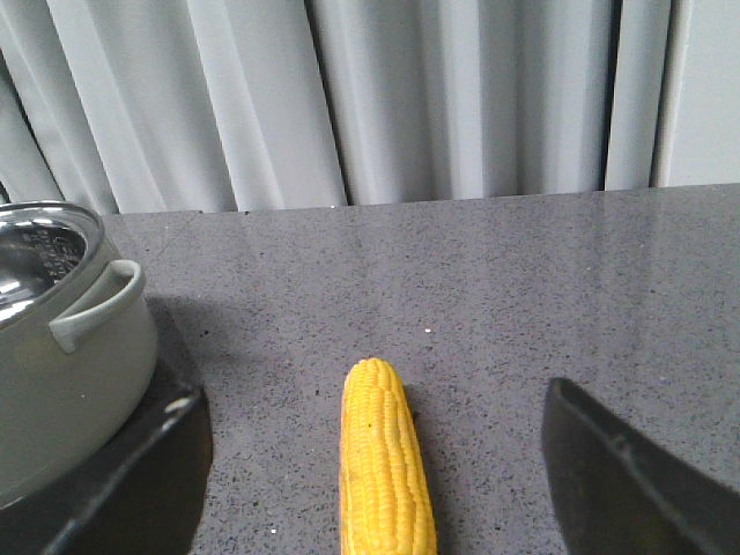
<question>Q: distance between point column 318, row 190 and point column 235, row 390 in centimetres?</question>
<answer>33.3 cm</answer>
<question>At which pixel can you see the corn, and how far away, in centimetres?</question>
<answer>column 382, row 464, 31.1 cm</answer>
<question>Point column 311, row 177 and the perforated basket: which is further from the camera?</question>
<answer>I can't tell, because I don't see any perforated basket.</answer>
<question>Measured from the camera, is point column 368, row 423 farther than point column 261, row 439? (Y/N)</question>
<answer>N</answer>
